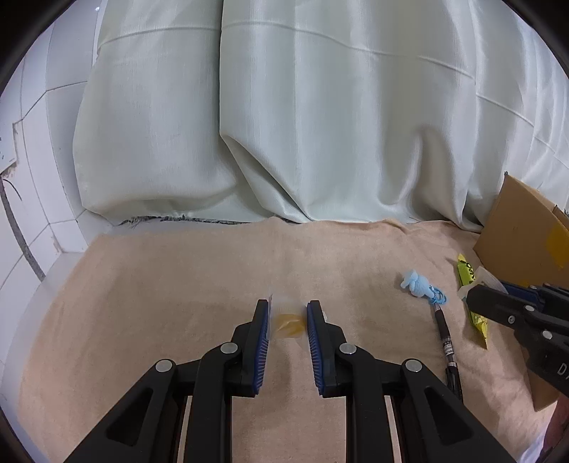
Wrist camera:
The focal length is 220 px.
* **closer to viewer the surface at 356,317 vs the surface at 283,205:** surface at 356,317
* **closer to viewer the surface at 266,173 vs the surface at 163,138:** surface at 163,138
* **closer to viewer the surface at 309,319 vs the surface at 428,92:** surface at 309,319
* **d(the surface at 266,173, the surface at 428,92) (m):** 0.268
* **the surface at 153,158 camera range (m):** 0.241
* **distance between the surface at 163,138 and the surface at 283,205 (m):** 0.208
